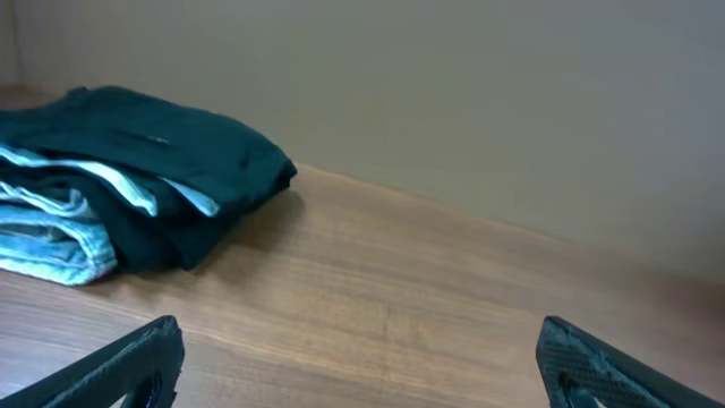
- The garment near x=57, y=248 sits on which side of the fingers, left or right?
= left
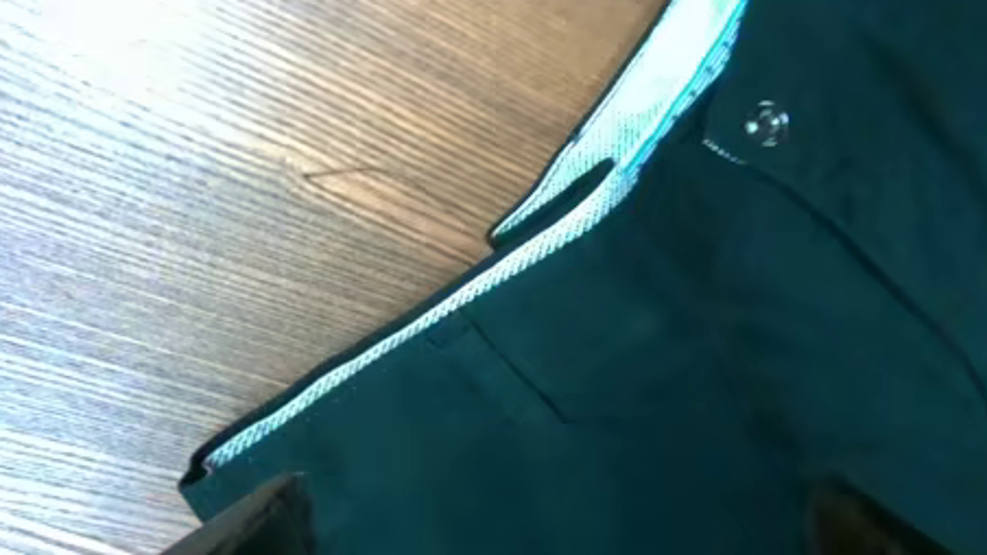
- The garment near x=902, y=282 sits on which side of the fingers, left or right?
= right
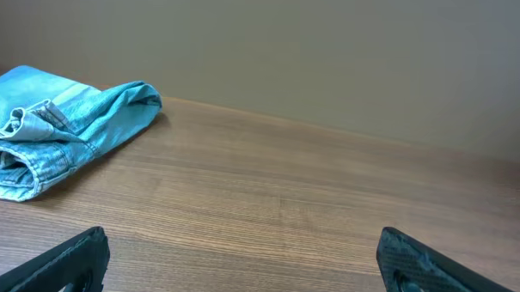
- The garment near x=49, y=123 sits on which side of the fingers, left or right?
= left
